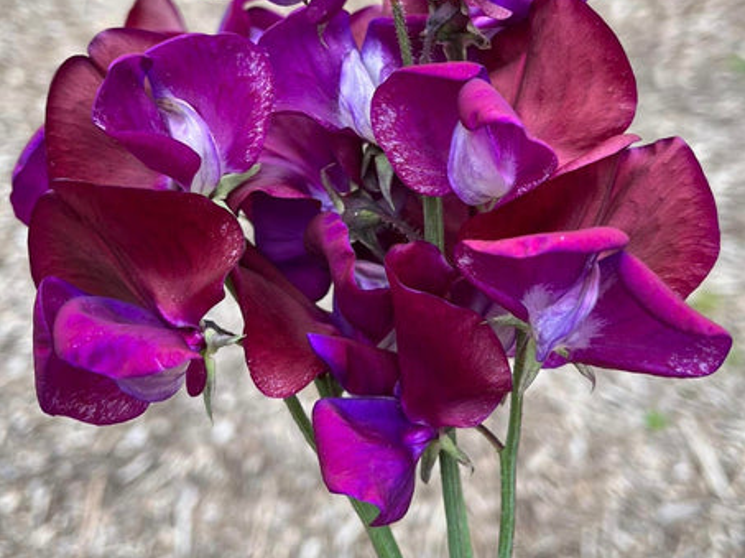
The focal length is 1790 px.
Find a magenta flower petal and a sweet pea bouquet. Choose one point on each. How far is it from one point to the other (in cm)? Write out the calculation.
Magenta flower petal: pixel (594, 303), depth: about 29.3 cm
Sweet pea bouquet: pixel (359, 153), depth: about 31.7 cm
Gap in the image plane: about 4.6 cm
Depth gap = 31.7 - 29.3 = 2.4 cm
Straight-line distance = sqrt(gap in the image plane^2 + depth gap^2) = sqrt(4.6^2 + 2.4^2) = 5.2 cm
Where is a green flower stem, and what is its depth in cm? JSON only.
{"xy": [509, 492], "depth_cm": 31.7}
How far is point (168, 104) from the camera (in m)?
0.298
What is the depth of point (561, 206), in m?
0.293
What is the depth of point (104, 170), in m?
0.308
